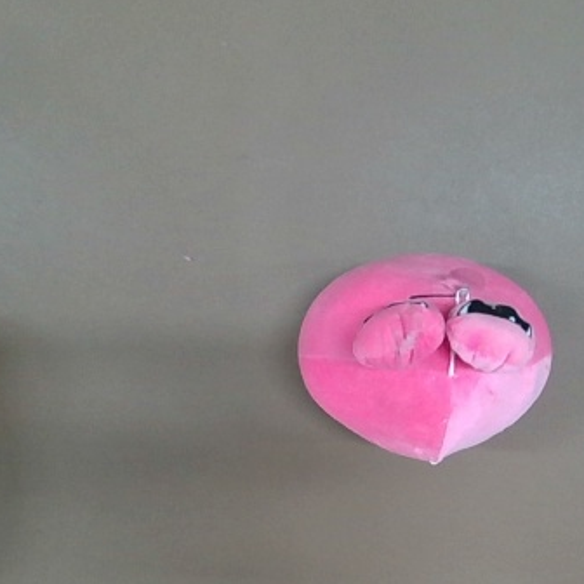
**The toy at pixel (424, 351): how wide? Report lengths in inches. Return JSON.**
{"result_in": 6.9}

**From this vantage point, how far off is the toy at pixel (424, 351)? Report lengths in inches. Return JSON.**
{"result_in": 15.9}

